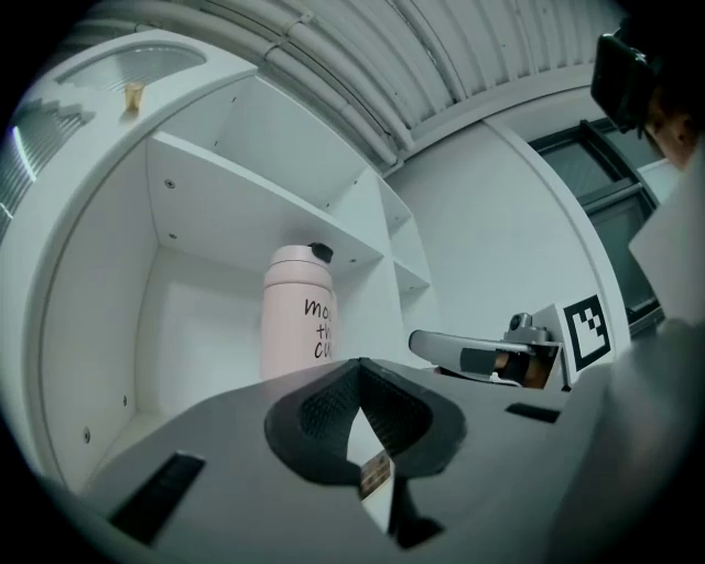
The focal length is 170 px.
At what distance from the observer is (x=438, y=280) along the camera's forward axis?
0.815 meters

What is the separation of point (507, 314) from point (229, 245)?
966 mm

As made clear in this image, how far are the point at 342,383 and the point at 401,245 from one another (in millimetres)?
615

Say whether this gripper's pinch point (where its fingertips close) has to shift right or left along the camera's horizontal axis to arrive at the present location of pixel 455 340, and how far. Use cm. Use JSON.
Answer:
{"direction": "right", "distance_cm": 7.1}

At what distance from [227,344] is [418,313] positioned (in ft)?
1.755

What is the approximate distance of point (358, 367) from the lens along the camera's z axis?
0.098m

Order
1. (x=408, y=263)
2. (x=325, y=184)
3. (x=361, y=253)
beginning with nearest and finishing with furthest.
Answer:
(x=361, y=253)
(x=325, y=184)
(x=408, y=263)

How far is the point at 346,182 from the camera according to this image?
476 mm

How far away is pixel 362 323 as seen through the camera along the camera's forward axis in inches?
12.60

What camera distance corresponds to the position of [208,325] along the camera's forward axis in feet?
0.839

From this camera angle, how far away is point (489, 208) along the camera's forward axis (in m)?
0.704

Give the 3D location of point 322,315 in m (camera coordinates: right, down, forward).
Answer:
(-0.041, 0.043, 0.193)

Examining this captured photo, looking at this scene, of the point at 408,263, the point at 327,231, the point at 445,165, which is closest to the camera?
the point at 327,231

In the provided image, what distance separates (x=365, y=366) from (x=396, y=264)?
12.33 inches

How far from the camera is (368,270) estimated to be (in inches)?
13.43

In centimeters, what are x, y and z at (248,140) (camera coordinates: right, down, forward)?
(-27.4, -35.3, 30.2)

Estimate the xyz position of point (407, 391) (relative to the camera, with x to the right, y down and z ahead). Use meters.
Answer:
(0.023, 0.051, 0.066)

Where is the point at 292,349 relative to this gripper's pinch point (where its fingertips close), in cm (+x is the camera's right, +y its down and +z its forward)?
(-7.4, 1.8, 4.7)

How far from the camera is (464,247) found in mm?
765

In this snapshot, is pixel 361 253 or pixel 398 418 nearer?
pixel 398 418

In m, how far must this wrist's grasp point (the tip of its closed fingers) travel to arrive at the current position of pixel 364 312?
0.216

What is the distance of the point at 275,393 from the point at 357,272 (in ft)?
1.005

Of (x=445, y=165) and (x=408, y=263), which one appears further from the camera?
(x=445, y=165)

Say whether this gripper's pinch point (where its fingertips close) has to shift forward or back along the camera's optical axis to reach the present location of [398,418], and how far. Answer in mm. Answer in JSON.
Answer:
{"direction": "back", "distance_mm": 41}

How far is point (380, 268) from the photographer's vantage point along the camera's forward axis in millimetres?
323

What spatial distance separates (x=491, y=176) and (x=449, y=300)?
2.493ft
